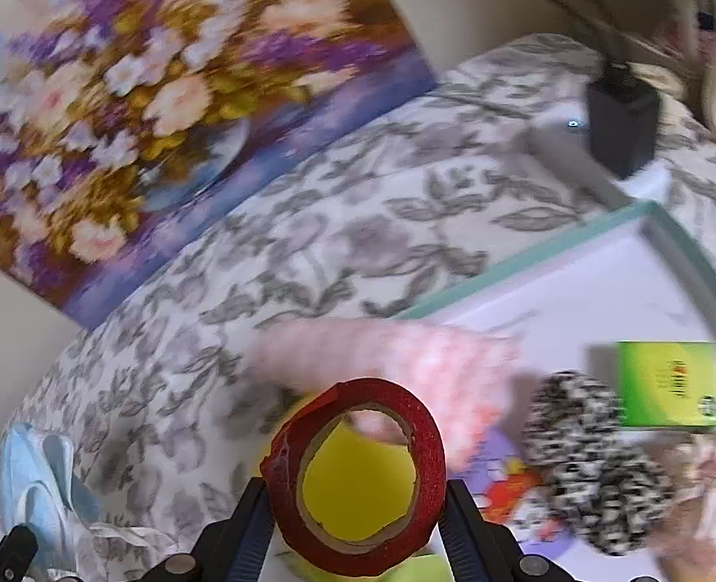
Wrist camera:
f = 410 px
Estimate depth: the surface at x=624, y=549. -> 12.4 centimeters.
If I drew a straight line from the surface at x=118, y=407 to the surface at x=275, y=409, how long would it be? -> 25.0 centimeters.
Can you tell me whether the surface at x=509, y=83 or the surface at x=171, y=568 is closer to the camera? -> The surface at x=171, y=568.
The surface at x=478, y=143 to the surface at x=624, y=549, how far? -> 33.1 centimeters.
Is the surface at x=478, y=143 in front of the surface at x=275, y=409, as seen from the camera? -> No.
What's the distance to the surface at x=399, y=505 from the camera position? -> 16.2 centimeters.
